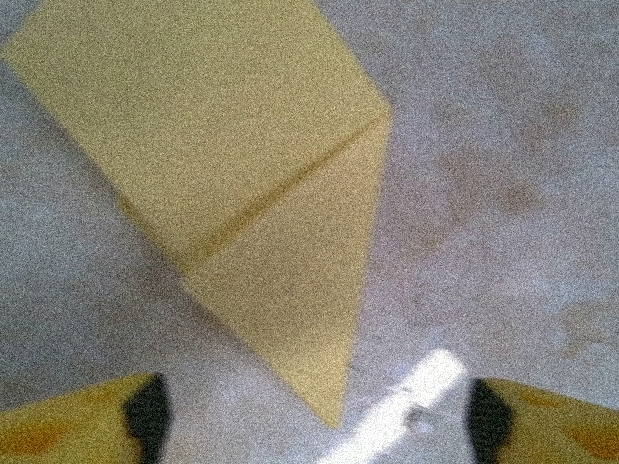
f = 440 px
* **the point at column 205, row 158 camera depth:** 6.0 inches
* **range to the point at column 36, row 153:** 7.3 inches
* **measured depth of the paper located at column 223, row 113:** 5.8 inches
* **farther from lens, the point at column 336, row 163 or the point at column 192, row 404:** the point at column 192, row 404
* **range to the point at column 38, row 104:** 7.5 inches
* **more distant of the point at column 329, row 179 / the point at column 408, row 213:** the point at column 408, row 213
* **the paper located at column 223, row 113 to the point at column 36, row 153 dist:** 3.8 inches
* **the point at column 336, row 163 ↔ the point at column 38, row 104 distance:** 5.4 inches
